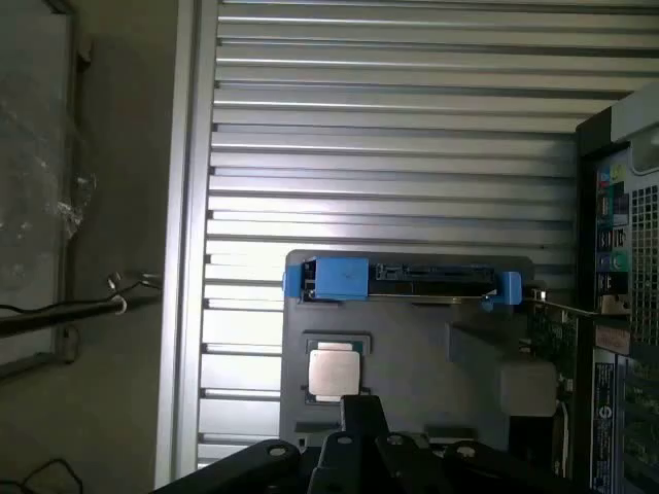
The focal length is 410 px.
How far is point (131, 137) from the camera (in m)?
1.231
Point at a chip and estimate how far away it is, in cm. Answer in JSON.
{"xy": [335, 373], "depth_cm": 33.1}
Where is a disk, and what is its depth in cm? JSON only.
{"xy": [412, 280], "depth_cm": 20.4}
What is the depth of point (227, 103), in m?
0.370
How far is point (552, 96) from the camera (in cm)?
35.9
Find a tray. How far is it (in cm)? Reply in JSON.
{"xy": [434, 350], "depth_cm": 34.2}
